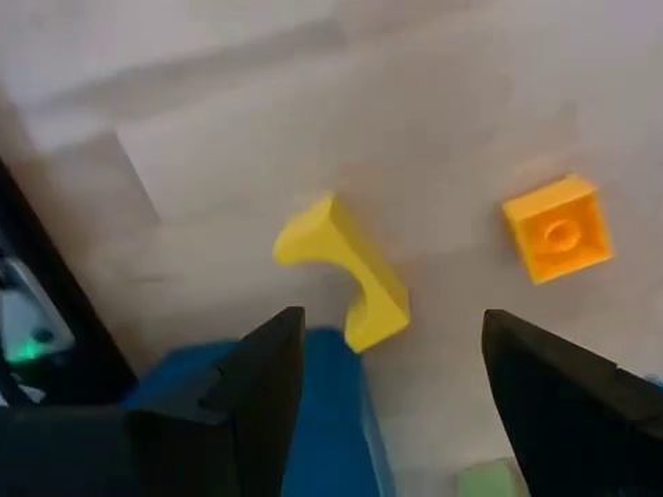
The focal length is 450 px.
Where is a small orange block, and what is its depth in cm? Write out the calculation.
Location: (554, 216)
Edge pixels: (517, 245), (600, 213)
Size in pixels = sqrt((600 - 517)^2 + (245 - 213)^2) = 89 px
Physical size ≈ 3.3 cm
Depth = focal length * physical size / size in pixels = 450 * 3.3 / 89 = 16.7 cm
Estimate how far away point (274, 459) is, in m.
0.08
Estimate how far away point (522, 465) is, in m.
0.09
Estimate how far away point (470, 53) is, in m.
0.17
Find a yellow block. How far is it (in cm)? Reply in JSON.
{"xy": [321, 236], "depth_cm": 17.9}
